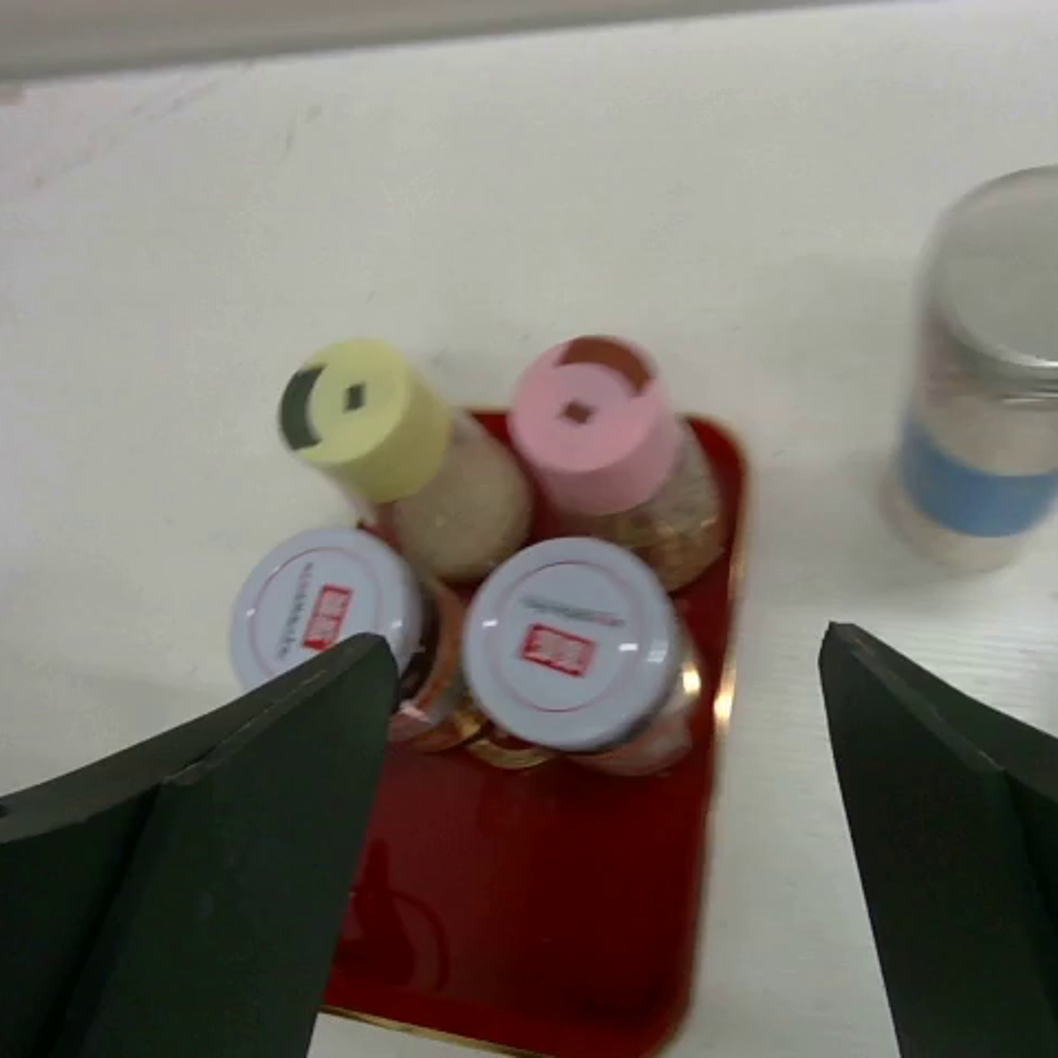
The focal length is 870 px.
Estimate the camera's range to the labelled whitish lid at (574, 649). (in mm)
About 248 mm.
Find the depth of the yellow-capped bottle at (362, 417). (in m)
Its depth is about 0.278 m.
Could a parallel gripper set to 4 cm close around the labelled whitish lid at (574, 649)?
no
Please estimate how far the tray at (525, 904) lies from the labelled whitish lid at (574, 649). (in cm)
That's roughly 12.7 cm.
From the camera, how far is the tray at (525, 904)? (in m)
It's 0.318 m away.
